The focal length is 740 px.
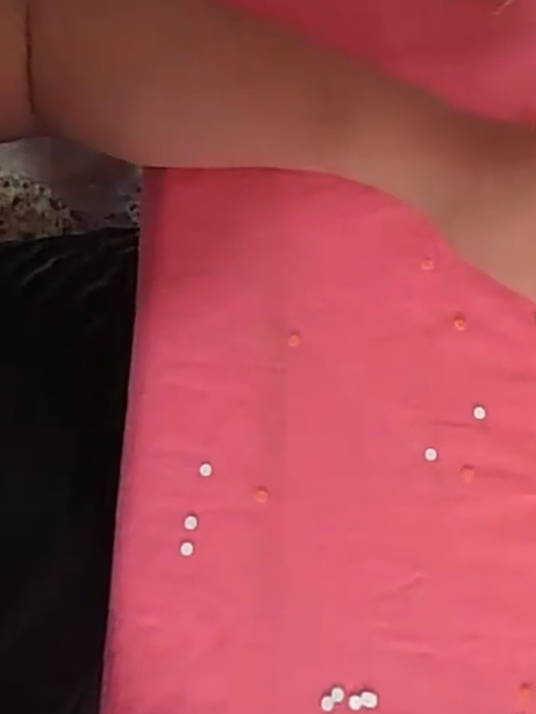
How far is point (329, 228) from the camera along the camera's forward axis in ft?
1.15

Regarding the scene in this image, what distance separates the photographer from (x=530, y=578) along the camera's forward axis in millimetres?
336

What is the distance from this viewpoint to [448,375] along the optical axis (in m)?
0.35

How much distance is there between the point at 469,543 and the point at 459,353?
8.1cm

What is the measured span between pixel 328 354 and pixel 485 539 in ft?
0.34

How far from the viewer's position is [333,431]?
1.127ft

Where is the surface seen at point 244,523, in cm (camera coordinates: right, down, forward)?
(-0.9, 6.8, 33.9)

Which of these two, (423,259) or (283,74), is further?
(423,259)

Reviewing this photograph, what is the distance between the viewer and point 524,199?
0.895 feet

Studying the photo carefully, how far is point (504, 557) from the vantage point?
0.34 metres

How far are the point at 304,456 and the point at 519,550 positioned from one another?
100mm

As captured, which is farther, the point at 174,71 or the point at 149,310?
the point at 149,310

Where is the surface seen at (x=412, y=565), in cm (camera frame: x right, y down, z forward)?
(6.2, 8.5, 33.7)

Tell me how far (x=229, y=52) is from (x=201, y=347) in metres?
0.14

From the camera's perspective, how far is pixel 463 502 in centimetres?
33.9

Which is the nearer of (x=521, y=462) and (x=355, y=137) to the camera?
(x=355, y=137)

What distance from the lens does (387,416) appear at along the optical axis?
0.34 m

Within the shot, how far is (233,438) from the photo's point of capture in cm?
34.2

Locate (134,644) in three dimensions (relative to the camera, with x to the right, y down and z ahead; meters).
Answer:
(-0.053, 0.112, 0.332)

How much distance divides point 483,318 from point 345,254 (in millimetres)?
71

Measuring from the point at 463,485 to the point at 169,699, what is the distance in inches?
5.83
